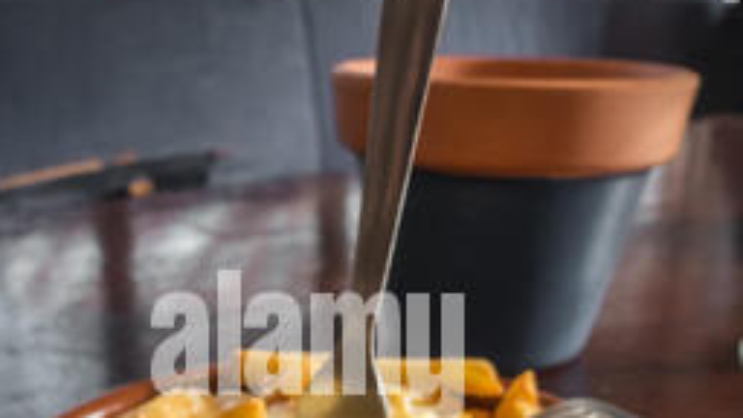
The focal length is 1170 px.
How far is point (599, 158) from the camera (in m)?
0.39
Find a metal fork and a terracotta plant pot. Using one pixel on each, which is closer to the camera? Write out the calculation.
Metal fork: pixel (387, 158), depth: about 28.7 cm
Terracotta plant pot: pixel (526, 187), depth: about 39.4 cm
Depths: 28.7 < 39.4
Closer to the camera: metal fork
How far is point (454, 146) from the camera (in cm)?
38.8
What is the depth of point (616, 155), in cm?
39.0
